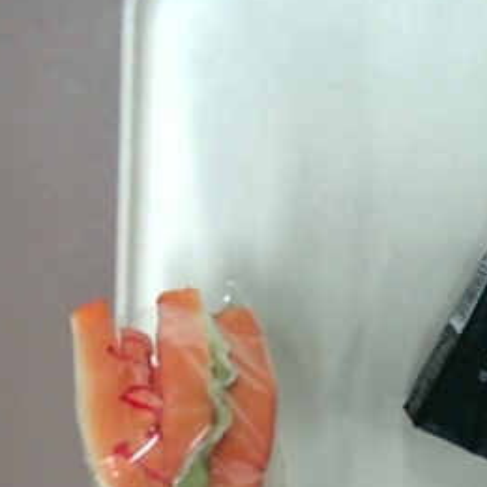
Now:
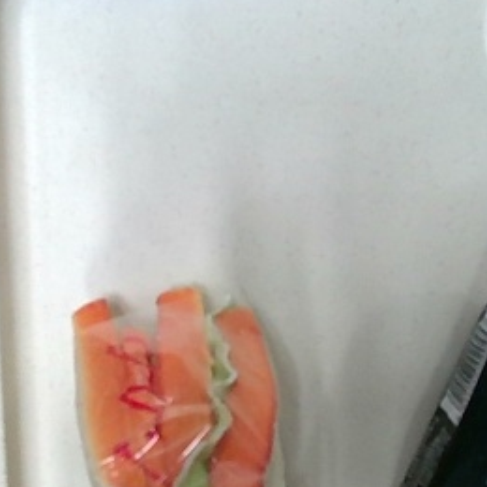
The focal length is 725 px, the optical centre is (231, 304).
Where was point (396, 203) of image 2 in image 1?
[427, 169]
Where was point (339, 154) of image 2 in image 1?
[387, 130]
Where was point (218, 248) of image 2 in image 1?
[291, 195]
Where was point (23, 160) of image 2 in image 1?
[151, 120]
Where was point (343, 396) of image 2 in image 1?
[377, 312]
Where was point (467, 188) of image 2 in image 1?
[481, 161]
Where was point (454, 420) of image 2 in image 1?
[458, 330]
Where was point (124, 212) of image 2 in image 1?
[223, 164]
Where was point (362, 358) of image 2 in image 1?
[393, 285]
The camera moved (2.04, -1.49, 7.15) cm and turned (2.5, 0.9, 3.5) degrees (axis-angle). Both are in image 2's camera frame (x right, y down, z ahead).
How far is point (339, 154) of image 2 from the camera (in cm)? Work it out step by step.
Same point in image 1: (387, 130)
Lens distortion: small
Corrected for the turn = (387, 130) rotated by (-2.5, -0.9, -3.5) degrees = (364, 155)
Parallax in x = 364 - 339 = 25 px
Pixels from centre = 364 - 231 = 133 px
Depth = (focal length * move right - pixels from centre * move ahead) / parallax = (725 * 2.04 - 133 * 7.15) / 25 = (1479 - 950.95) / 25 = 528.05 / 25 = 21.1 cm
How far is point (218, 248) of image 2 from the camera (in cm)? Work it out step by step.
Same point in image 1: (291, 195)
Lens distortion: small
Corrected for the turn = (291, 195) rotated by (-2.5, -0.9, -3.5) degrees = (273, 224)
Parallax in x = 273 - 218 = 55 px
Pixels from centre = 273 - 231 = 42 px
Depth = (focal length * move right - pixels from centre * move ahead) / parallax = (725 * 2.04 - 42 * 7.15) / 55 = (1479 - 300.3) / 55 = 1178.7 / 55 = 21.4 cm
